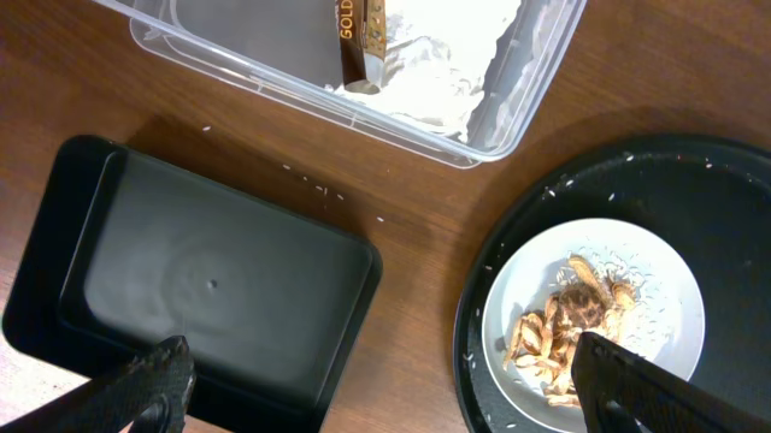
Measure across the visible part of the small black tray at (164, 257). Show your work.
Actual size ≈ 27.7 cm
Opposite edges: (31, 234), (348, 352)
Apparent size = √((348 - 31)² + (352 - 234)²) = 338 px
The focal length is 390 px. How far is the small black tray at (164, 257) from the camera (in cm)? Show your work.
Depth = focal length × actual size / apparent size = 390 × 27.7 / 338 = 32.0 cm
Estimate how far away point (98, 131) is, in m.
0.345
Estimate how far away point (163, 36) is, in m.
0.337
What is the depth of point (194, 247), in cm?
34.7
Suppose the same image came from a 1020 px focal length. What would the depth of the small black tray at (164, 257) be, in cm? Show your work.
Depth = focal length × actual size / apparent size = 1020 × 27.7 / 338 = 83.6 cm
